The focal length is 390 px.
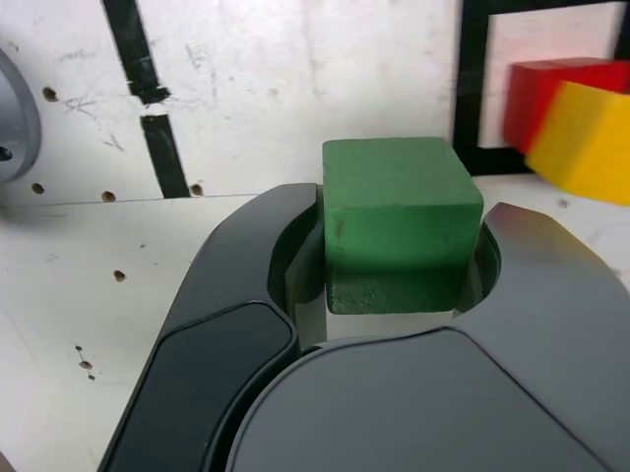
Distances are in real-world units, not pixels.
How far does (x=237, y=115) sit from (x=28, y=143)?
13.4cm

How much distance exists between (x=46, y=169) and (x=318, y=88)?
18.8 cm

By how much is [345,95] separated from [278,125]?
1.66 inches

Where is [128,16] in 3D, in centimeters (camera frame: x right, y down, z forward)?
(-9.9, -11.9, 20.5)

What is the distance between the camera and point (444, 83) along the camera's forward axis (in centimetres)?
20.6

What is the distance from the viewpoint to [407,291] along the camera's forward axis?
0.339 ft

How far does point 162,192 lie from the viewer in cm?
25.4

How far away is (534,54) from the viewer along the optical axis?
0.195 meters

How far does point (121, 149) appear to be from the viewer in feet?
0.793

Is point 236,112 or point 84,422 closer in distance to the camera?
point 236,112

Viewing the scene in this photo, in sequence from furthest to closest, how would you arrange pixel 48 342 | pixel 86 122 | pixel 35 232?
pixel 48 342 > pixel 35 232 > pixel 86 122

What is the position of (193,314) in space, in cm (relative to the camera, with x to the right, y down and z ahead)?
(-2.4, 1.5, 7.6)

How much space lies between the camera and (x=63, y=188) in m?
0.259

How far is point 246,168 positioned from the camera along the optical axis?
24.1cm

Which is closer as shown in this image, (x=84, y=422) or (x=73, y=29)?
(x=73, y=29)

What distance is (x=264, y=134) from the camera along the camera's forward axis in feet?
0.752

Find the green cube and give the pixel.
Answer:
[398, 220]

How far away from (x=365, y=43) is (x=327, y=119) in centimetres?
4.4
